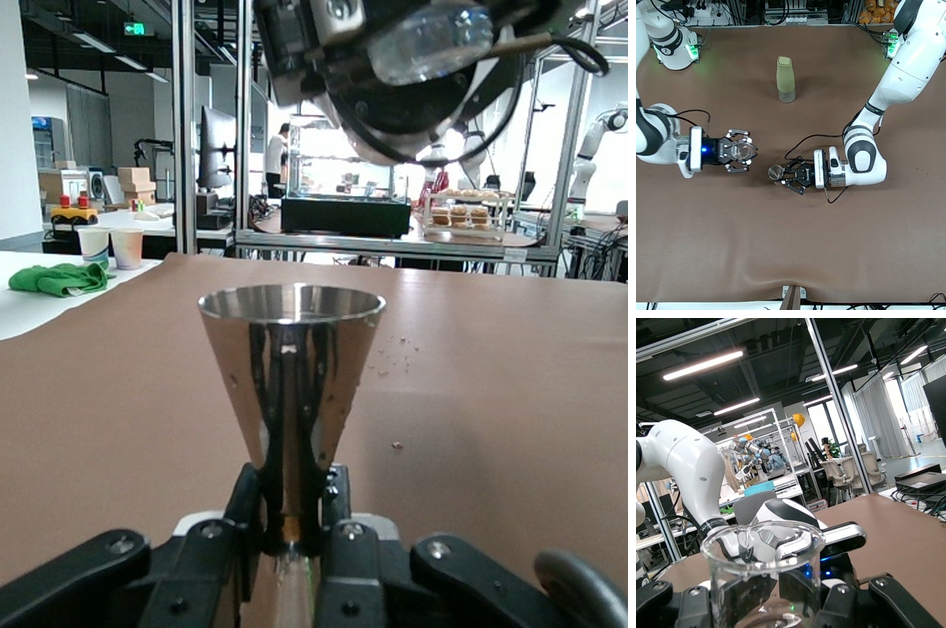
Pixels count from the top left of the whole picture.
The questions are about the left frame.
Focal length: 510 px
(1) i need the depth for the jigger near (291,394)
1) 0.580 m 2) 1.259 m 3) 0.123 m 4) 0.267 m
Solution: 3)
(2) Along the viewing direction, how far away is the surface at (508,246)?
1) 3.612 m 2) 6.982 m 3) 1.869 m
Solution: 3)
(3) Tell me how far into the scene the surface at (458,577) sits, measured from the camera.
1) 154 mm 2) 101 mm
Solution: 2)
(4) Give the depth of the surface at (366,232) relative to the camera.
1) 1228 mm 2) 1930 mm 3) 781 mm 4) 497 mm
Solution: 2)
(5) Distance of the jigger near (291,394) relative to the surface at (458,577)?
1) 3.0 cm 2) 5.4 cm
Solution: 2)
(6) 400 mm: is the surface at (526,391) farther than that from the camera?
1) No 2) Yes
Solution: 2)
